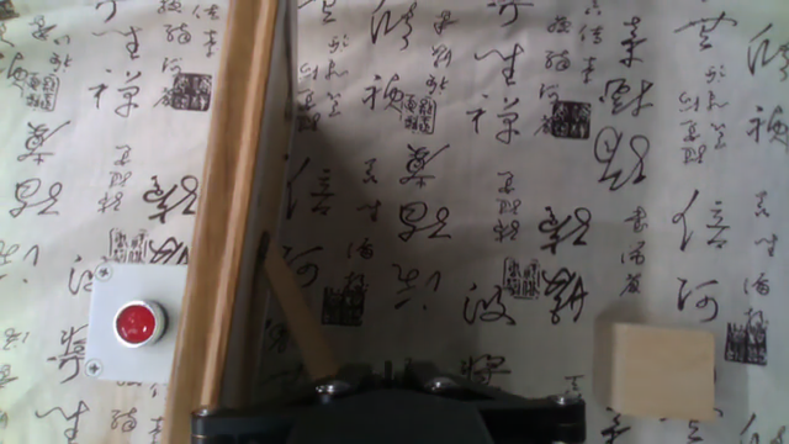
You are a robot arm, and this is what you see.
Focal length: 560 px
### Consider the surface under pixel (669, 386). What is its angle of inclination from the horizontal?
3 deg

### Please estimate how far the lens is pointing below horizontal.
84 deg

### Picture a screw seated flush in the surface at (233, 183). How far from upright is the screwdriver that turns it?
3 deg

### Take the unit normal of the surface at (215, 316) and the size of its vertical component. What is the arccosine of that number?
4 deg

